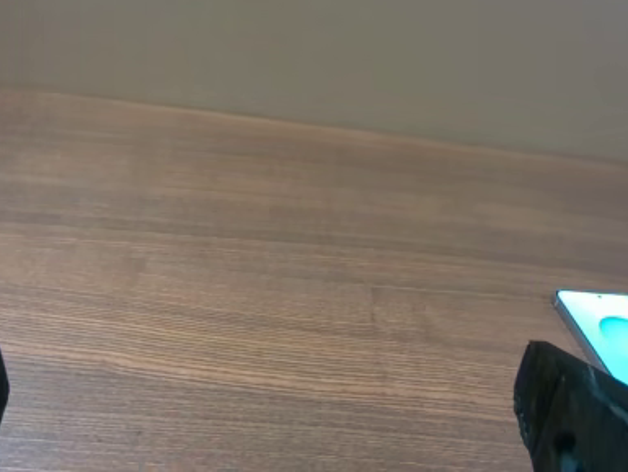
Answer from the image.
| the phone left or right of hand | right |
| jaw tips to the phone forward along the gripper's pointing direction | 8.1 inches |
